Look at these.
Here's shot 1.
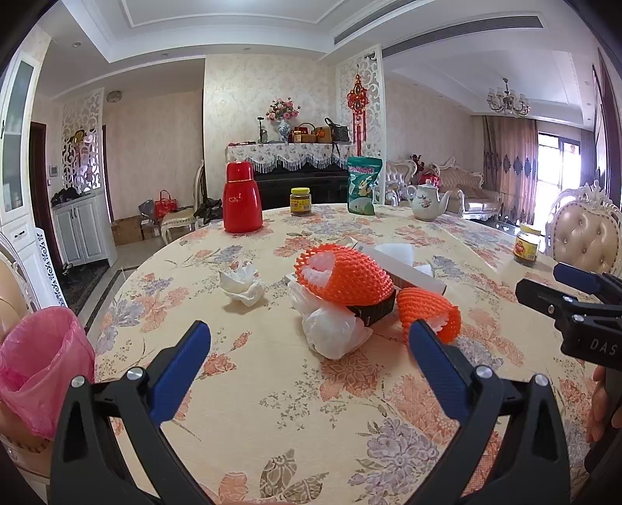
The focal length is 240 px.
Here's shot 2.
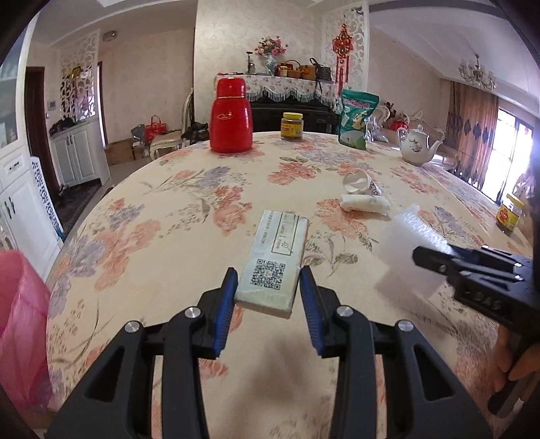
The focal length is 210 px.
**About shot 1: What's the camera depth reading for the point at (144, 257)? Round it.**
Depth: 262 centimetres.

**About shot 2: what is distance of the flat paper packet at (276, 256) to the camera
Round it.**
Maybe 12 centimetres.

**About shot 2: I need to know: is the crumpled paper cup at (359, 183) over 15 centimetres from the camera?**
Yes.

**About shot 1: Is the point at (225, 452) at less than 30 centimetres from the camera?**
Yes.

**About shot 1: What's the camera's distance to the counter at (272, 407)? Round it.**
It's 20 centimetres away.

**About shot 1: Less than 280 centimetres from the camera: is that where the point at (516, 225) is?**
No.

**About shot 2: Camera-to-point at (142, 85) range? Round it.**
Its depth is about 261 centimetres.

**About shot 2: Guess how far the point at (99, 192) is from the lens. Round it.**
Approximately 206 centimetres.

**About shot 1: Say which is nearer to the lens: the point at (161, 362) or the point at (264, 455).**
I'd say the point at (161, 362).

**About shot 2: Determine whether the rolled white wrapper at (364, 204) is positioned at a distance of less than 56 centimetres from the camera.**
Yes.

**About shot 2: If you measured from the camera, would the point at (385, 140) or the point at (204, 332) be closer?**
That would be the point at (204, 332).

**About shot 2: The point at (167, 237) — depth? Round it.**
Somewhere near 26 centimetres.

